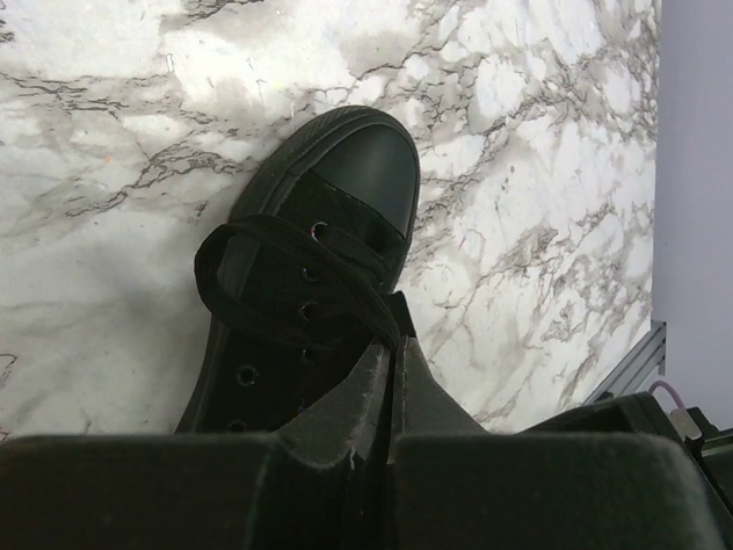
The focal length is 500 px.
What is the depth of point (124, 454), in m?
0.033
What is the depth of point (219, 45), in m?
0.207
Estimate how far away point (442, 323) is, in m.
0.348
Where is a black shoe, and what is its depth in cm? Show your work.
Position in the image: (297, 266)
Endpoints: (195, 258), (394, 286)
Size in the image = sqrt((394 - 195)^2 + (286 - 258)^2) = 201 px
Real size: about 8.7 cm
Distance from the camera = focal length * real size / size in the image = 500 * 8.7 / 201 = 21.6 cm
